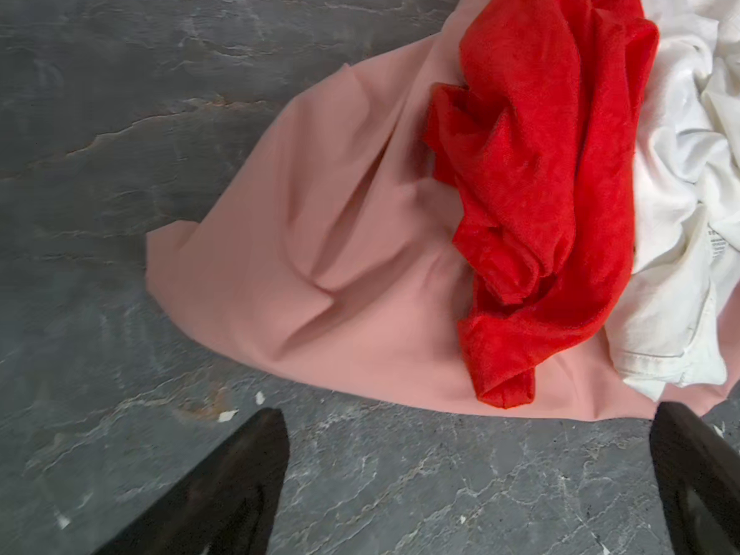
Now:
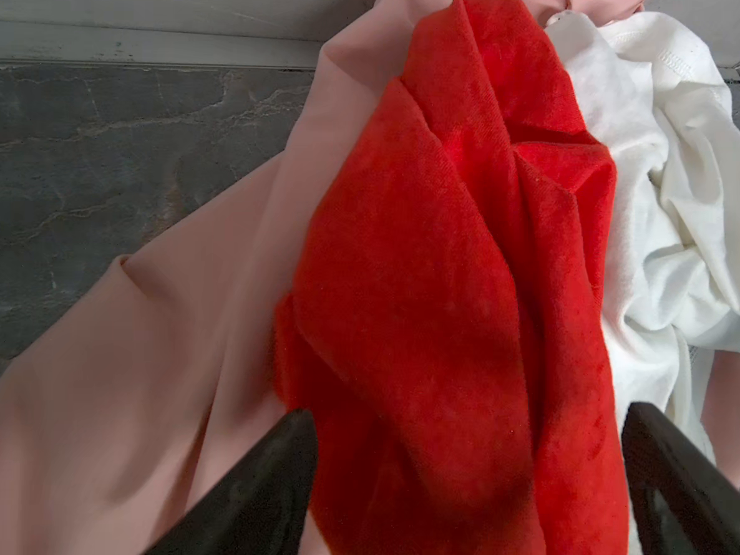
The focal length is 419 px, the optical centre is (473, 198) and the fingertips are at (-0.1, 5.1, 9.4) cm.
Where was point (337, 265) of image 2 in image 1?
[485, 36]
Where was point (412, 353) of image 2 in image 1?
[520, 70]
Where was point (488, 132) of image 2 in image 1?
out of view
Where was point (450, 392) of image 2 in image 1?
[536, 90]
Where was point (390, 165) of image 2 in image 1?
out of view
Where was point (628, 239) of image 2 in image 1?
[664, 93]
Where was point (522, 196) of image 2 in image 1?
[593, 26]
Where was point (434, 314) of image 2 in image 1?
[534, 58]
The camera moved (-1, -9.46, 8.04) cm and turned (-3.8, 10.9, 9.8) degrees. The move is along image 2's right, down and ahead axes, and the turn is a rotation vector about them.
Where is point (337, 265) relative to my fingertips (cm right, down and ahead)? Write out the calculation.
Match in image 1: (485, 36)
Lens distortion: small, but non-square pixels can throw off triangulation
Depth ≈ 10.4 cm
Right of the camera = (x - centre x) · depth / focal length = (337 - 473) · 10.4 / 419 = -3.4 cm
Down from the camera = (y - centre y) · depth / focal length = (265 - 198) · 10.4 / 419 = 1.7 cm
Offset = (right, down, depth) - fingertips = (-3.4, 1.7, 10.4) - (-0.1, 5.1, 9.4) = (-3.3, -3.4, 1.0) cm
Is that point where the fingertips would close? no
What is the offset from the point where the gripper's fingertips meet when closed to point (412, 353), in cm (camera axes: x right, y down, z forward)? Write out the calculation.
Match in image 1: (520, 70)
Lens distortion: small, but non-square pixels can throw off triangulation
Depth ≈ 9.4 cm
Right of the camera ≈ -1.4 cm
Down from the camera ≈ 3.3 cm
Offset = (right, down, depth) - fingertips = (-1.4, 3.3, 9.4) - (-0.1, 5.1, 9.4) = (-1.3, -1.8, 0.0) cm
Is that point where the fingertips would close? maybe
